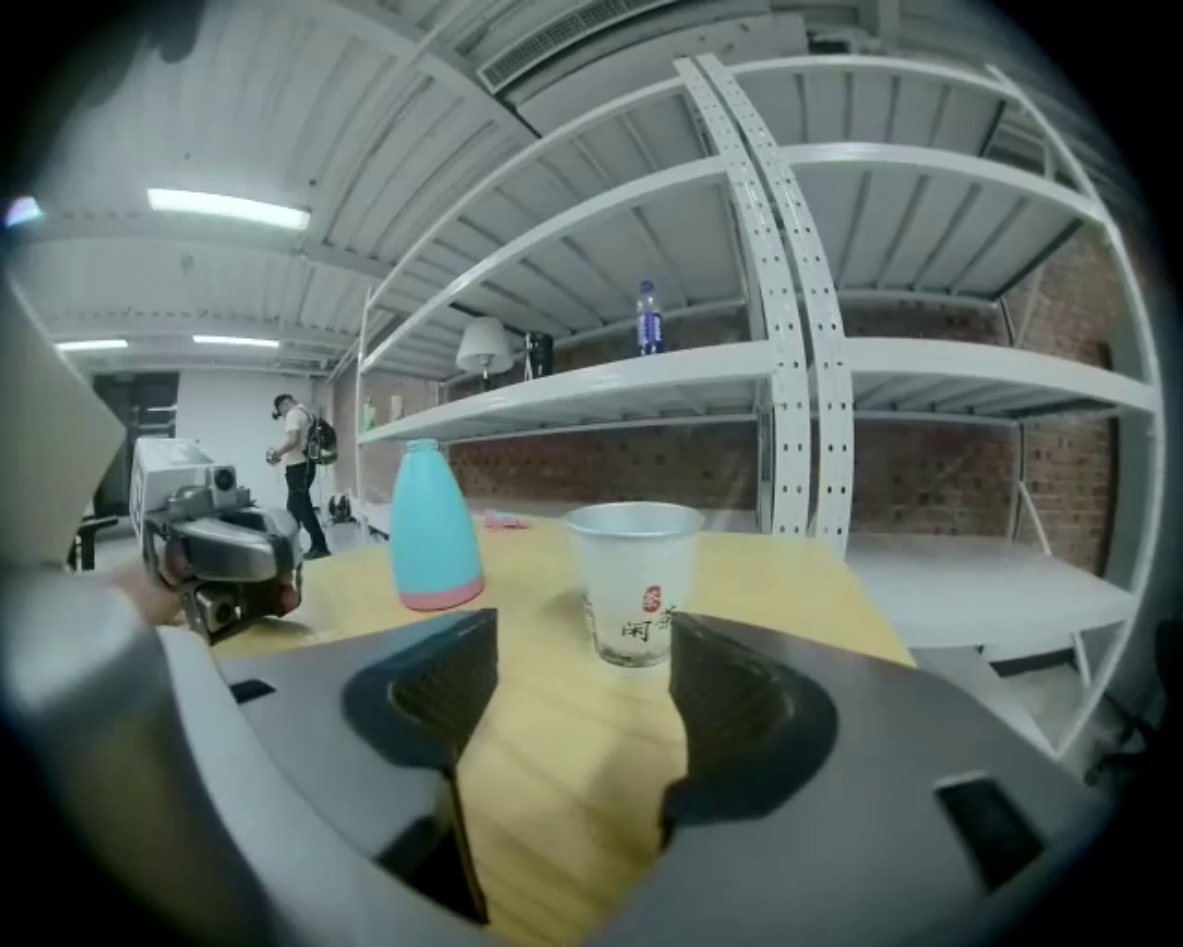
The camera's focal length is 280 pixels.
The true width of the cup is 55 mm.
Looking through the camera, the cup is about 125 mm away.
